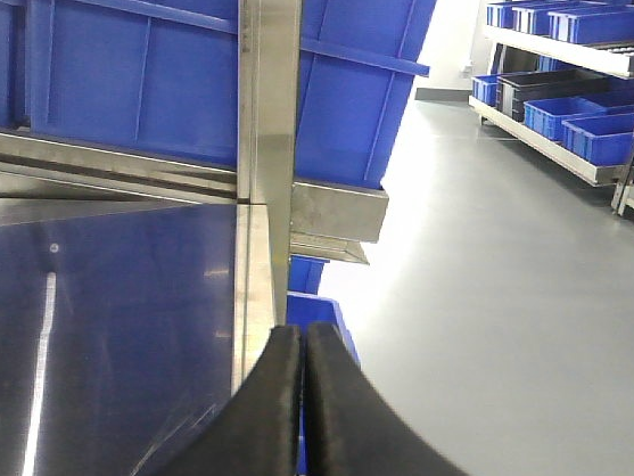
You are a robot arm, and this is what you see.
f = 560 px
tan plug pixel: no tan plug in view
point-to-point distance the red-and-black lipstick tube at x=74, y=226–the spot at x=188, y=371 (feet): not visible
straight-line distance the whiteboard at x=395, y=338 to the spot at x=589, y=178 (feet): not found
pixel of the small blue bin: x=320, y=312
